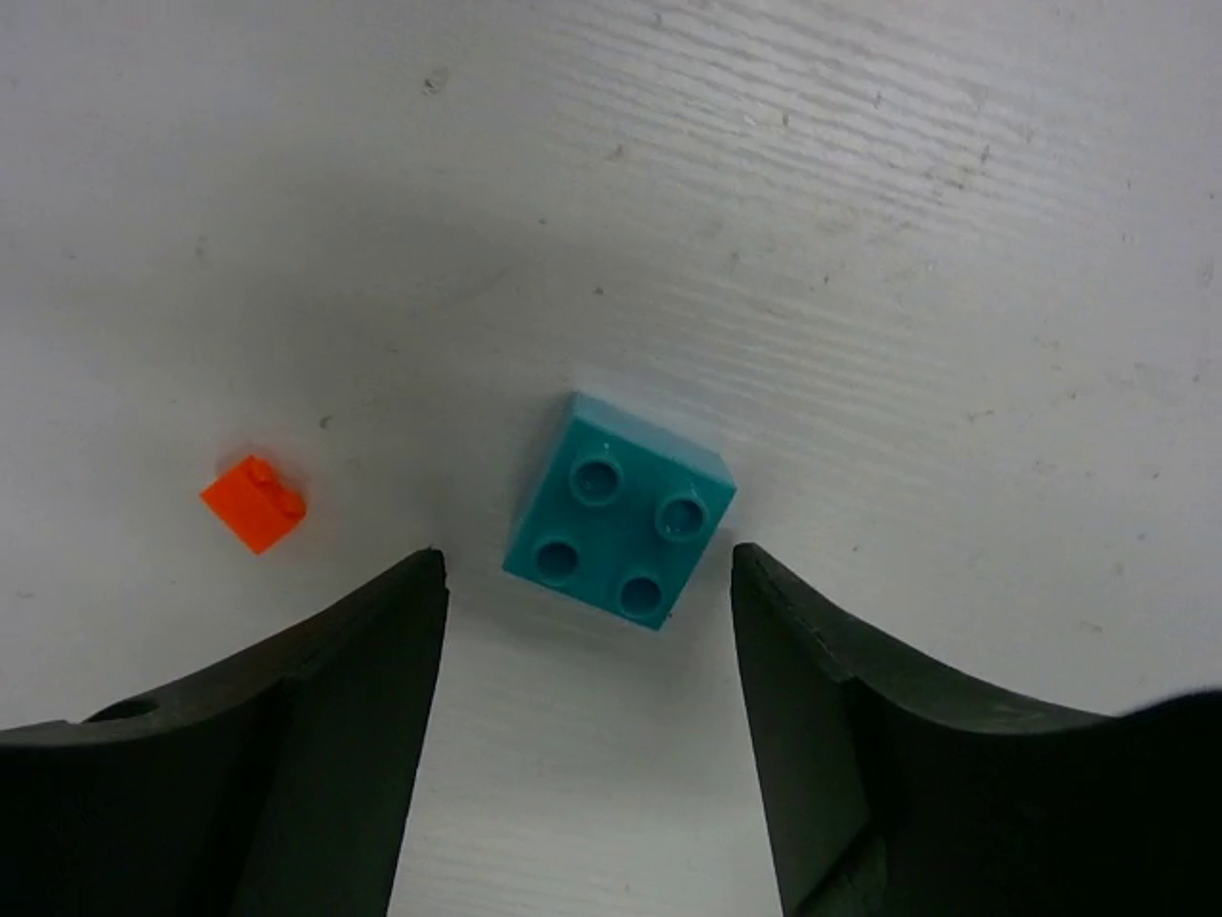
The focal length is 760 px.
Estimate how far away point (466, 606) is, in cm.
15.8
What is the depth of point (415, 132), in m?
0.129
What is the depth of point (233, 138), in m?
0.128
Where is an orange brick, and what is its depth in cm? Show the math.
Location: (252, 501)
Edges: (225, 472), (287, 534)
Apparent span = √((287 - 225)² + (534 - 472)²) = 88 px
Real span ≈ 1.6 cm
Depth = focal length × real span / apparent span = 760 × 1.6 / 88 = 13.8 cm
